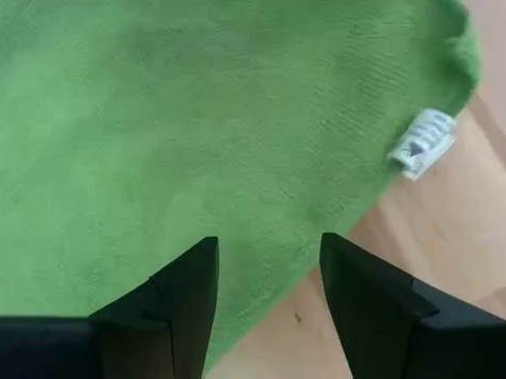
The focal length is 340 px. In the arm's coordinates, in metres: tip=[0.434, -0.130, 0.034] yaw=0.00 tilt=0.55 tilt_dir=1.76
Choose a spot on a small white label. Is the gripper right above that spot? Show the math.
Small white label: pixel (423, 141)
Spot straight below the gripper: (275, 253)
Offset right in the picture ≈ 0.054 m
Offset up in the picture ≈ 0.040 m
Picture right, in the arm's axes = (cos(yaw), sin(yaw)) = (cos(0.00), sin(0.00)) = (1.000, 0.000)
Picture up, in the arm's axes = (-sin(yaw), cos(yaw)) = (0.000, 1.000)
Move = offset right × picture right + offset up × picture up = 0.054 × (1.000, 0.000) + 0.040 × (0.000, 1.000) = (0.054, 0.040) m
Goal = tip + move = (0.434, -0.130) + (0.054, 0.040) = (0.488, -0.090) m
Distance to move = √(0.054² + 0.040²) = 0.067 m
Lined up (within 0.02 m)? 0.067 ≥ 0.02, so no
